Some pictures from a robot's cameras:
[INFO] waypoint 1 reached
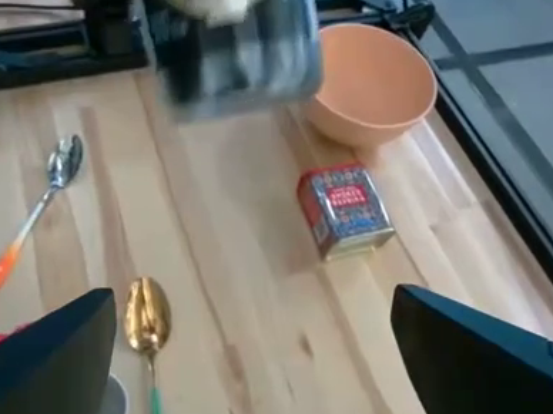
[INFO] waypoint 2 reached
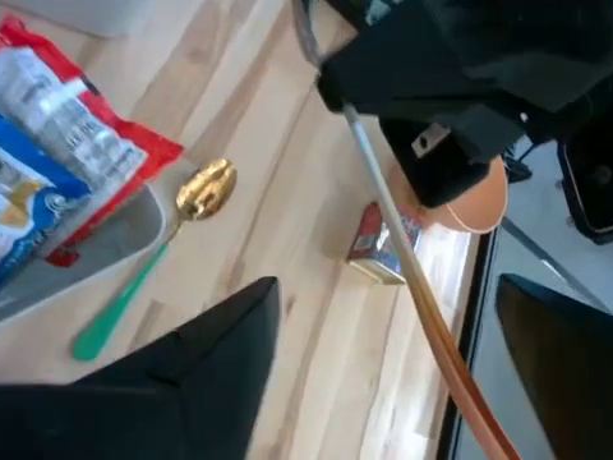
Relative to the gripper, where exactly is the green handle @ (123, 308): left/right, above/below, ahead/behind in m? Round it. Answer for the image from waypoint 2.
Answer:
left 0.20, down 0.13 and forward 0.20
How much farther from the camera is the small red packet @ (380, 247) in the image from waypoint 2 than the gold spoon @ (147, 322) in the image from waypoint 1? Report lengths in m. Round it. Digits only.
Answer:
0.07
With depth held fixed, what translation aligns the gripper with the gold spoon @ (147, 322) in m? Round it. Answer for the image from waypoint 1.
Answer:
left 0.07 and down 0.15
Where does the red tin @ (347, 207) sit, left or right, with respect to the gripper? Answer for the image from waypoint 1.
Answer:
right
